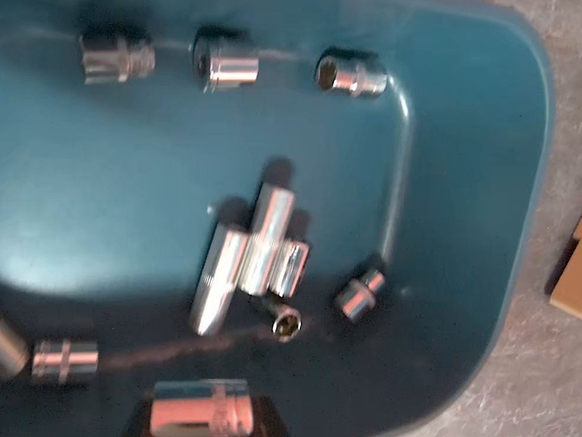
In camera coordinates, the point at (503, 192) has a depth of eight inches.
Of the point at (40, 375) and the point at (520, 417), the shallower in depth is the point at (40, 375).
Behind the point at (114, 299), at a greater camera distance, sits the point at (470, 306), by two inches.
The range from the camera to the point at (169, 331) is seven inches.
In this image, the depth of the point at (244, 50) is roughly six inches.
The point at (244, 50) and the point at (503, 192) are five inches apart.
